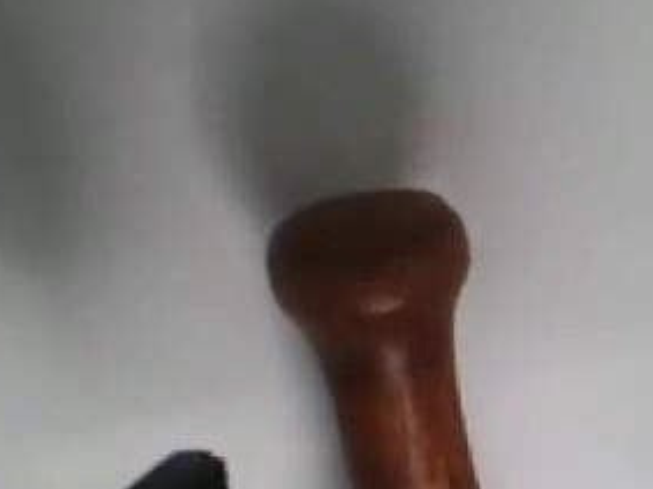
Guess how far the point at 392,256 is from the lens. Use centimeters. Looks like 13.2 centimeters.
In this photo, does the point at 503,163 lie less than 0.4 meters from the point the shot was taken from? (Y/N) Y
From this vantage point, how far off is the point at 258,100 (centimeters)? The point at 258,100 sits about 14.8 centimeters away.
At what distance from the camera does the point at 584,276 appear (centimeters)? 16.0 centimeters from the camera.
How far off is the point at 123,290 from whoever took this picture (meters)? About 0.151 meters.
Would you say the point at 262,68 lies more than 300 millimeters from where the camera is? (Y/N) N
